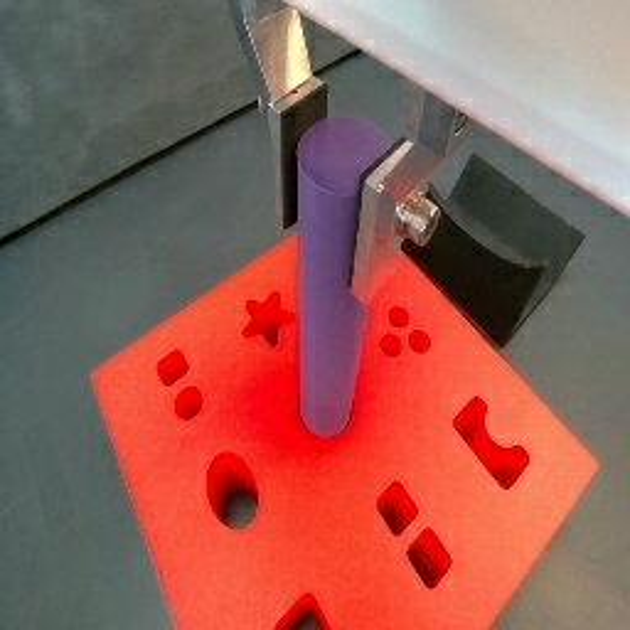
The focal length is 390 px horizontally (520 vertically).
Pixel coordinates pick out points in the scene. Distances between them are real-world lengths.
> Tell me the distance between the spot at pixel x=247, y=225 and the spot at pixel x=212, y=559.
10.0 inches
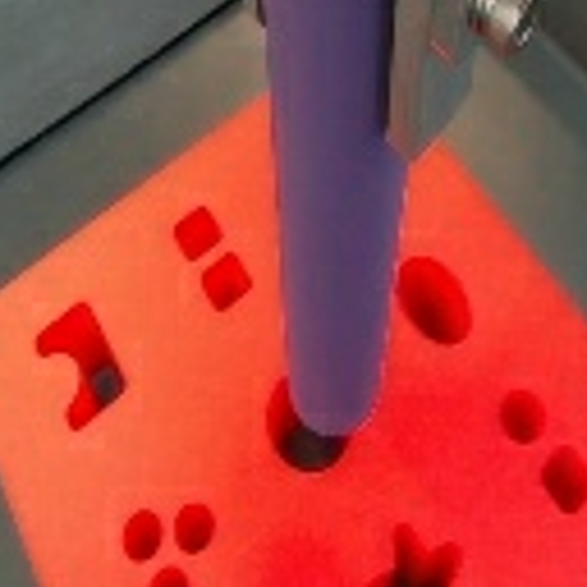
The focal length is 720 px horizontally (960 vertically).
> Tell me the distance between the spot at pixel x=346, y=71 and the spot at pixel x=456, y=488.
7.4 inches
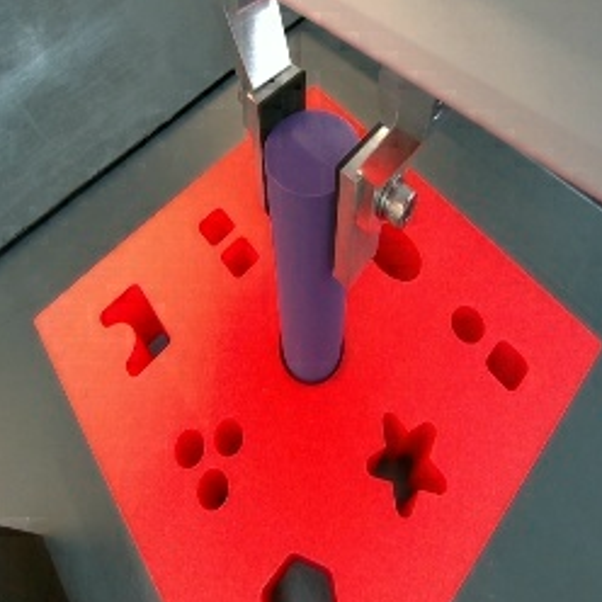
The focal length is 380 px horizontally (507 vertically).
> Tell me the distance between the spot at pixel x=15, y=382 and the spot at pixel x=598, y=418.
15.0 inches
